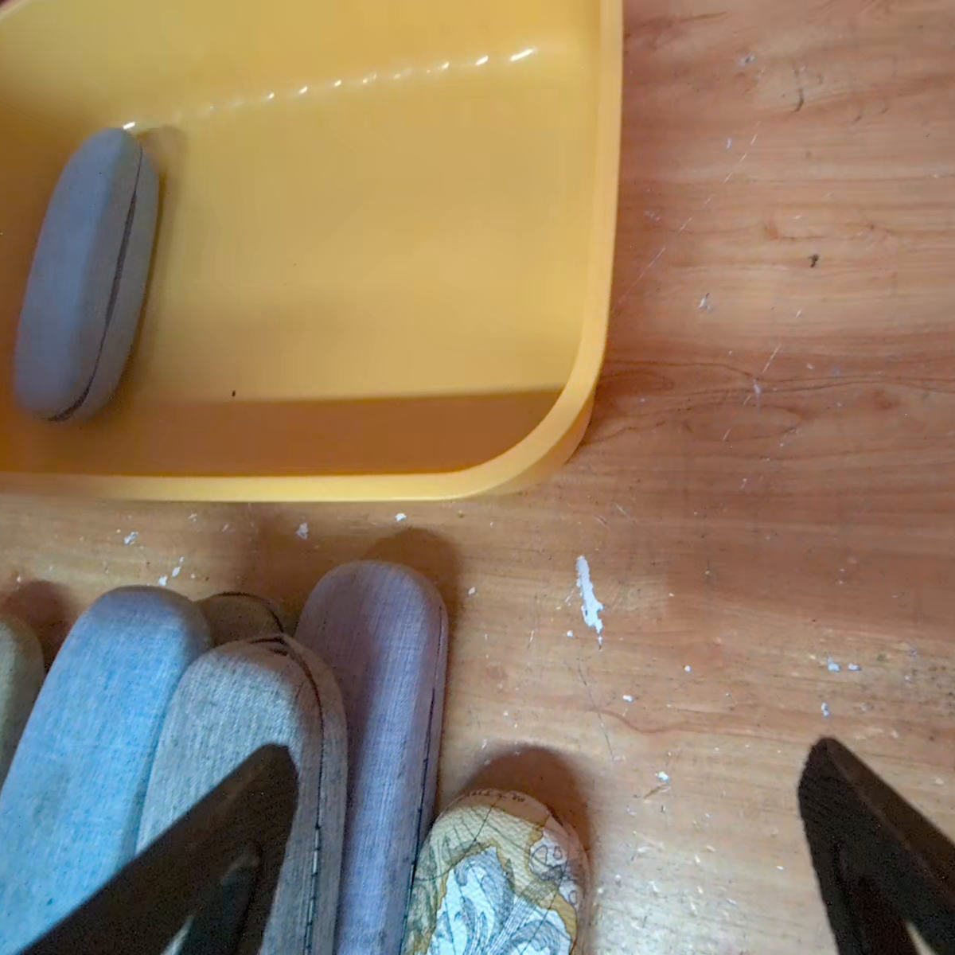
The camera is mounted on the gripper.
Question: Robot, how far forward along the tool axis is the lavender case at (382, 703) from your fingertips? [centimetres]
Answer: 7.6 centimetres.

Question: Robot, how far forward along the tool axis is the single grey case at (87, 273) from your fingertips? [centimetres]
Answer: 22.6 centimetres.

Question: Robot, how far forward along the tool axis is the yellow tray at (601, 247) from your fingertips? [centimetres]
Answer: 11.3 centimetres.

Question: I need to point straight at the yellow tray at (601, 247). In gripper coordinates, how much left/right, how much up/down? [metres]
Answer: 0.013 metres to the right, 0.071 metres up.

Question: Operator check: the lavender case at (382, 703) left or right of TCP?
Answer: Left.

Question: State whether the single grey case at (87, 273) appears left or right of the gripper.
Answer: Left.

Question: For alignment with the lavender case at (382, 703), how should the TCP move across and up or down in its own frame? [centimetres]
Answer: 6.3 centimetres to the left, 7.1 centimetres down.

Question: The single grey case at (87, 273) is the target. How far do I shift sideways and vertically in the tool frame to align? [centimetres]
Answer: 24.4 centimetres to the left, 4.8 centimetres up.

